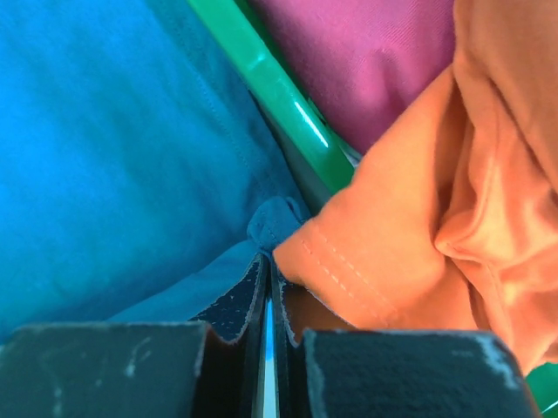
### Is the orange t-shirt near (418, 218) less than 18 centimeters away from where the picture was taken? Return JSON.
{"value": true}

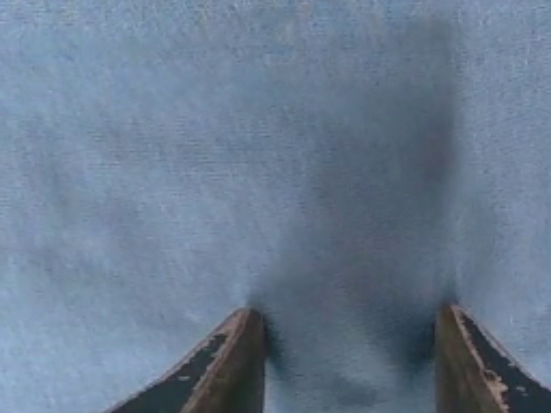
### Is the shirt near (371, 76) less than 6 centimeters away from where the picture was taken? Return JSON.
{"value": false}

